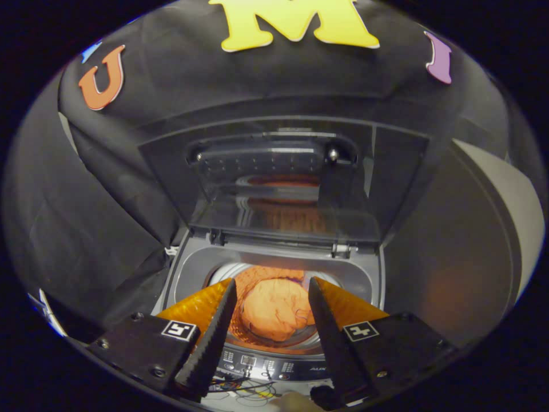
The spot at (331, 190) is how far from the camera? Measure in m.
0.201 m
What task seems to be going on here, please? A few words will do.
Loading or unloading laundry
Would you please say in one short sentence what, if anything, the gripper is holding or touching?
The gripper's jaws are open around an orange, cloth-like item, but it isn't clear whether they are touching it.
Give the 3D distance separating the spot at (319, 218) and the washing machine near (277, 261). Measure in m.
0.114 m
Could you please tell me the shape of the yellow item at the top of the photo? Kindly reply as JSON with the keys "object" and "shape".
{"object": "yellow item at the top", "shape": "letter M"}
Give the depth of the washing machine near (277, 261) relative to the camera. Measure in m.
0.291 m
